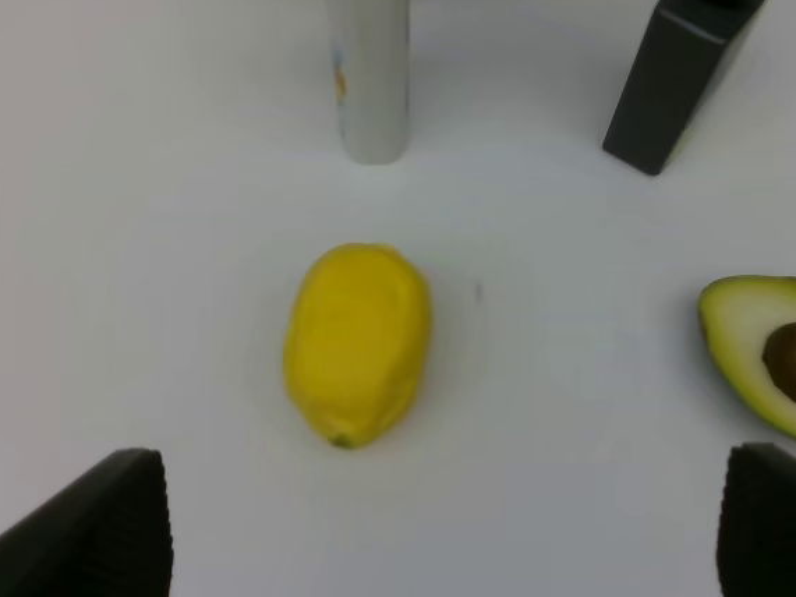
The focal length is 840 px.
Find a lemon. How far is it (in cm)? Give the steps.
Position in the image: (357, 341)
Edge pixels: (338, 445), (375, 244)
Apparent span = √((375 − 338)² + (445 − 244)²) = 204 px
Physical span ≈ 8.1 cm
Distance from the camera = focal length × physical span / apparent span = 840 × 8.1 / 204 = 33.4 cm
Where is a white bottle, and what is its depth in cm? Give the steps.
Position in the image: (364, 41)
Edge pixels: (332, 46), (409, 44)
Apparent span = √((409 − 332)² + (46 − 44)²) = 77 px
Physical span ≈ 3.2 cm
Distance from the camera = focal length × physical span / apparent span = 840 × 3.2 / 77 = 34.9 cm
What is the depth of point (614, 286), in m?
0.40
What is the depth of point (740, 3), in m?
0.32
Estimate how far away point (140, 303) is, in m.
0.39
